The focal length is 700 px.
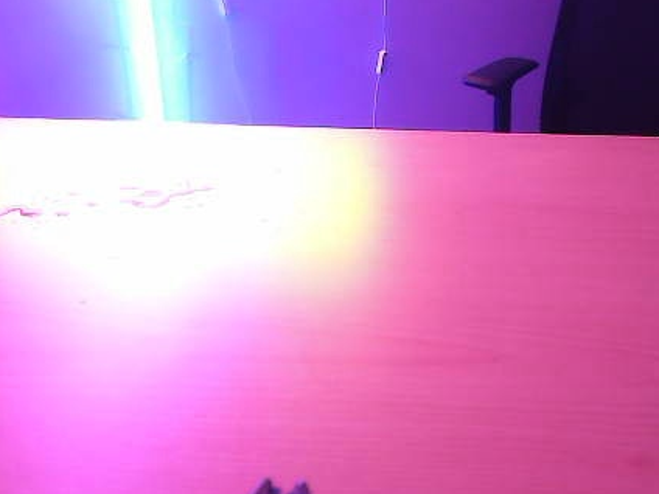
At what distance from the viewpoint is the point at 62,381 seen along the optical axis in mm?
369

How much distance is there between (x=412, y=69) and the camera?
5.831ft

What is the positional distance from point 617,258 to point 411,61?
137.6 centimetres

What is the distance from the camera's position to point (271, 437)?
1.084 feet

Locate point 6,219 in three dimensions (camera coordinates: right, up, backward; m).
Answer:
(-0.238, 0.020, -0.533)

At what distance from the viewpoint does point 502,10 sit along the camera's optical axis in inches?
66.36

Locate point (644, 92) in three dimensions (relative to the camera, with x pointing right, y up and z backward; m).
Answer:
(0.636, 0.313, -1.410)

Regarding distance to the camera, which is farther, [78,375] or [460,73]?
[460,73]

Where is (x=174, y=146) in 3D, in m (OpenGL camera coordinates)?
(-0.146, 0.095, -0.673)

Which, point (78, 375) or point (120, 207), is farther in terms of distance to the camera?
point (120, 207)

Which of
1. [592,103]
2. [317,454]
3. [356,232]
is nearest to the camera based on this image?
[317,454]

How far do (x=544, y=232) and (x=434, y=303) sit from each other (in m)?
0.134

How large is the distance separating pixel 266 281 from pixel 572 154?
350 mm

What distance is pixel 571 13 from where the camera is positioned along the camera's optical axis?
1.462 meters

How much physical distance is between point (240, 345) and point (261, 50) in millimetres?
1526

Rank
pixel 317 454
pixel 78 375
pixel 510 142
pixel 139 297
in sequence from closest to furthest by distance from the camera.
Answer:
pixel 317 454 < pixel 78 375 < pixel 139 297 < pixel 510 142

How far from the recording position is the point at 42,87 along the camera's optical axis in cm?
188.4

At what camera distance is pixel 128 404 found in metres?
0.353

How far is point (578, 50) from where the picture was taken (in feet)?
4.810

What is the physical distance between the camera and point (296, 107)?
186.7 centimetres

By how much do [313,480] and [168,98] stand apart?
1713 millimetres

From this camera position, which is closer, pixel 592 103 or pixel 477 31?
pixel 592 103
